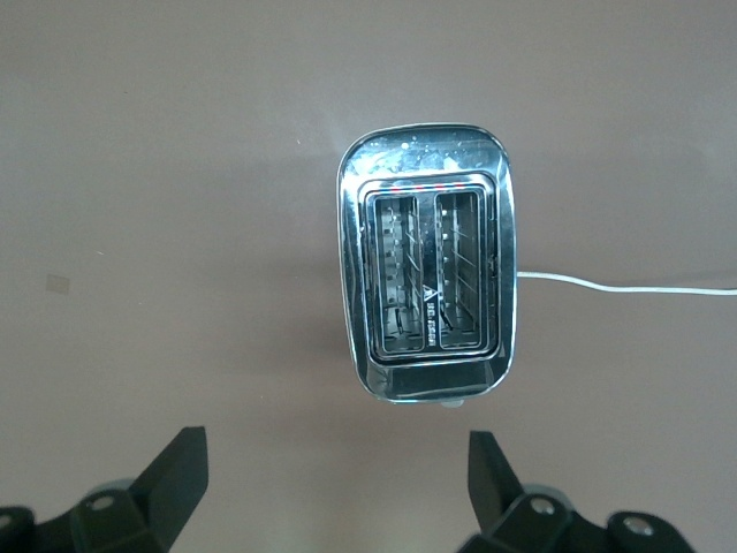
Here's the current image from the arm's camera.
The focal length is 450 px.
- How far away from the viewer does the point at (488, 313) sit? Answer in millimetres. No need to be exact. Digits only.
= 410
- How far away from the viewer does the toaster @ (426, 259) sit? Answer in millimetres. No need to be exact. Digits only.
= 396
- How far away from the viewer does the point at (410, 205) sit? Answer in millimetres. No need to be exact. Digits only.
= 393
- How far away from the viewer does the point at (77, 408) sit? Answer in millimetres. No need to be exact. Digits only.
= 612
